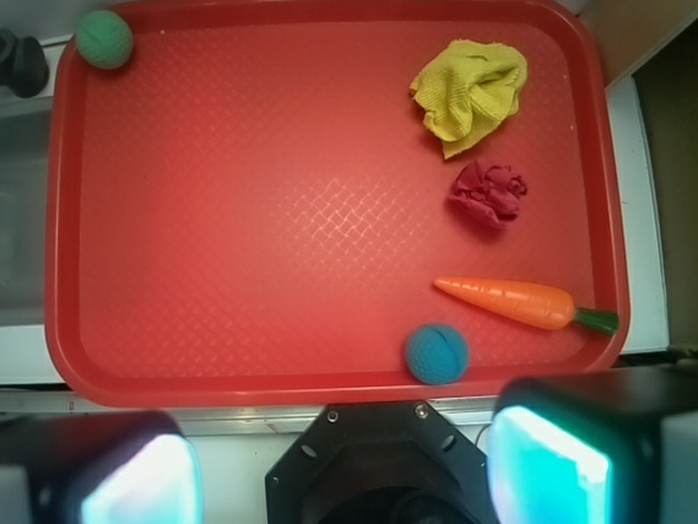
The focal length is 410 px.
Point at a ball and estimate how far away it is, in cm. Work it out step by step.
Position in the image: (437, 355)
Edge pixels: (405, 354), (469, 354)
Apparent span = 469 - 405 = 64 px
Real span: about 4.0 cm
Distance = focal length * real span / apparent span = 410 * 4.0 / 64 = 25.6 cm
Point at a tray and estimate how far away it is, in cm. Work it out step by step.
Position in the image: (245, 228)
Edge pixels: (47, 204), (616, 188)
Apparent span = sqrt((616 - 47)^2 + (204 - 188)^2) = 569 px
Real span: about 40.2 cm
Distance = focal length * real span / apparent span = 410 * 40.2 / 569 = 29.0 cm
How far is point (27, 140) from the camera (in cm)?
28.5
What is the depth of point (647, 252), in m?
0.294
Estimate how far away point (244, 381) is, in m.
0.273
